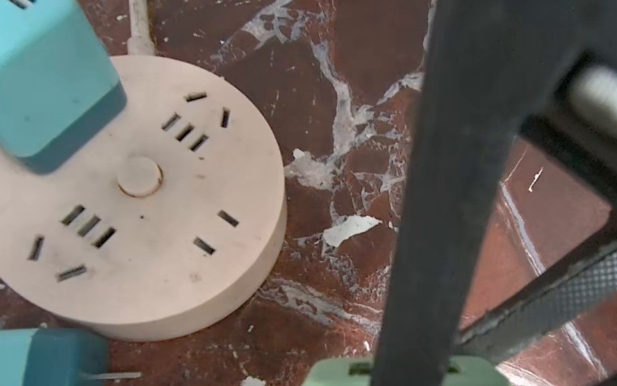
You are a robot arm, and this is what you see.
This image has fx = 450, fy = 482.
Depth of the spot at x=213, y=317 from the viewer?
18.1 centimeters
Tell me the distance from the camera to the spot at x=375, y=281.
19.8 centimeters
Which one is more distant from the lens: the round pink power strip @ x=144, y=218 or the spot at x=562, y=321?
The round pink power strip @ x=144, y=218
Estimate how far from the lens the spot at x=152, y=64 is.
20.3 centimeters
